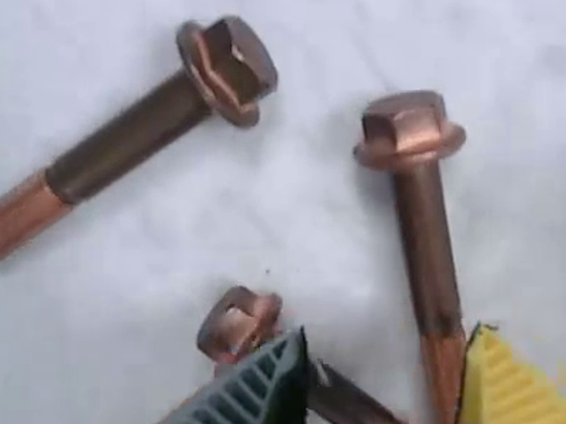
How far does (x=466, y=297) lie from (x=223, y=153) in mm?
59

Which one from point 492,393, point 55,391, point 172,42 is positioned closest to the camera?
point 492,393

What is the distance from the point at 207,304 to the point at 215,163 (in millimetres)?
32

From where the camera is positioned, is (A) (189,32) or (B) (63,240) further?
(B) (63,240)

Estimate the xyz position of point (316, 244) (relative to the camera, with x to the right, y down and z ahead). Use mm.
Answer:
(7, 7, 134)

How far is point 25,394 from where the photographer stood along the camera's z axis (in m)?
0.16

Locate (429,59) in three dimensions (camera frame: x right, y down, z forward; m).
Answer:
(0.027, -0.029, 0.120)

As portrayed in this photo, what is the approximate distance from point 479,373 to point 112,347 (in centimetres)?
8.2

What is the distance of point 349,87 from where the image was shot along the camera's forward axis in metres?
0.12

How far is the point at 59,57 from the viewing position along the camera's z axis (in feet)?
0.42

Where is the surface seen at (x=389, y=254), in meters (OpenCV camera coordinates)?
(0.022, 0.009, 0.133)

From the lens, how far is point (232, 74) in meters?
0.11

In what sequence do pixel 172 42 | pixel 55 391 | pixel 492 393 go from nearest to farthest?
1. pixel 492 393
2. pixel 172 42
3. pixel 55 391

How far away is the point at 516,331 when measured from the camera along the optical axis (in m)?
0.14

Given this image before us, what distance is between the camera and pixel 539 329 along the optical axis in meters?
0.14

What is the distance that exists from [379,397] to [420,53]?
0.08 m

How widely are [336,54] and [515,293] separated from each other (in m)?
0.06

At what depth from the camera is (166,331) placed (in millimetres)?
146

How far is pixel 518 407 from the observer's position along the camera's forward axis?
100 millimetres

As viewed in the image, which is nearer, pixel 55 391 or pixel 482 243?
pixel 482 243

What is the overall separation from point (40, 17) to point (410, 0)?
6.8cm

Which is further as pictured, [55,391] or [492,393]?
[55,391]

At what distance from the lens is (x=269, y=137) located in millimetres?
129
